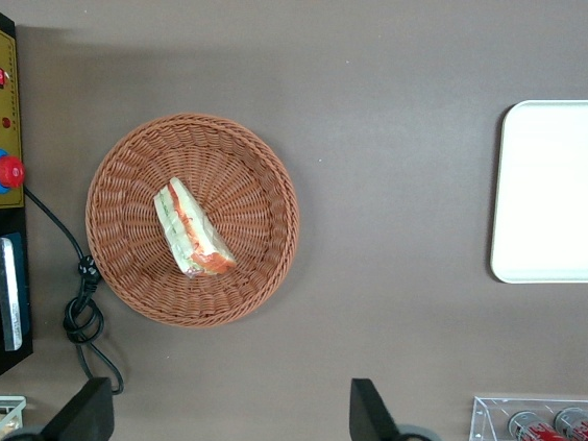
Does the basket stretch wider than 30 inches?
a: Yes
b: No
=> b
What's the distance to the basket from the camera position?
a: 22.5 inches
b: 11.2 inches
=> a
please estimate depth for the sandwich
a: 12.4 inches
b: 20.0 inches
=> b
